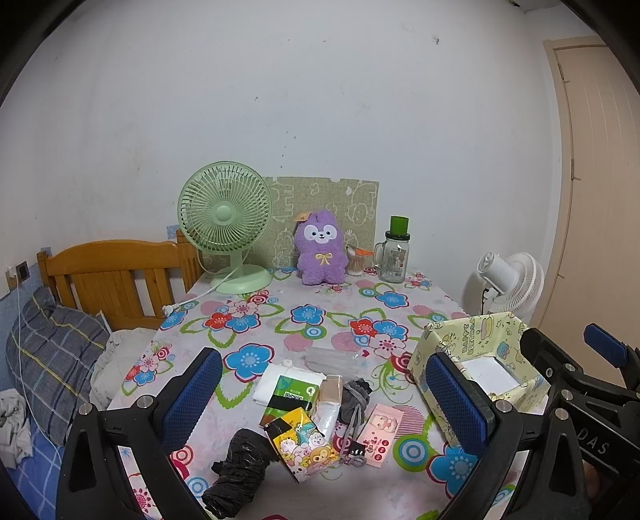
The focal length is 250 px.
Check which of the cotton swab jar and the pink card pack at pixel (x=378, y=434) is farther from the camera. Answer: The cotton swab jar.
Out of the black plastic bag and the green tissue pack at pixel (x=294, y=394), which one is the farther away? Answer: The green tissue pack.
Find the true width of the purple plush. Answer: ~132 millimeters.
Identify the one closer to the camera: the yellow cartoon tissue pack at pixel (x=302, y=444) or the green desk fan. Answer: The yellow cartoon tissue pack.
